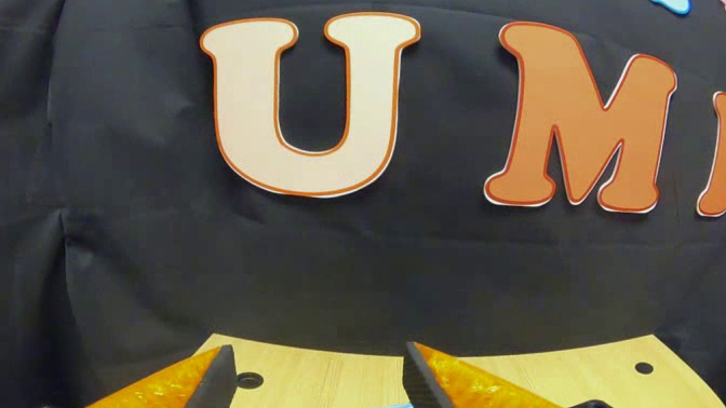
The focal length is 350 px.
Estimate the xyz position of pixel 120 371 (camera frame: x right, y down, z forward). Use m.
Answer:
(-0.525, 0.433, 0.541)

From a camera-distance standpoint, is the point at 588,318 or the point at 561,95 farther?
the point at 588,318

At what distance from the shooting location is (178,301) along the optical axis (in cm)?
63.5

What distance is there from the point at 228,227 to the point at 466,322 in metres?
0.504

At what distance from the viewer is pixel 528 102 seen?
46.4 centimetres

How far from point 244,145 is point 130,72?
0.284 metres

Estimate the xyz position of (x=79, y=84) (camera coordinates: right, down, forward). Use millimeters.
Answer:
(-517, -258, 443)

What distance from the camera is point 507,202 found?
1.712 ft

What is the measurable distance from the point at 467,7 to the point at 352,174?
1.172 feet

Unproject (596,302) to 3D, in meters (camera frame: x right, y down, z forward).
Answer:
(0.479, 0.220, 0.553)

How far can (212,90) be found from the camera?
54.6 centimetres

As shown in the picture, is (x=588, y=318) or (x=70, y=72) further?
(x=588, y=318)

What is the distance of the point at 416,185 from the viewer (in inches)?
21.19

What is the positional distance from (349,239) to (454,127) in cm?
26.9

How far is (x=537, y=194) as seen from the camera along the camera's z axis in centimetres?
50.8

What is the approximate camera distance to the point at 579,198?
19.55 inches

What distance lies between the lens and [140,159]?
535mm

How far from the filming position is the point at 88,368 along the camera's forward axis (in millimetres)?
488

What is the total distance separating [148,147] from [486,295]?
695 mm

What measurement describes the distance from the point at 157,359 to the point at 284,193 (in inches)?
21.29
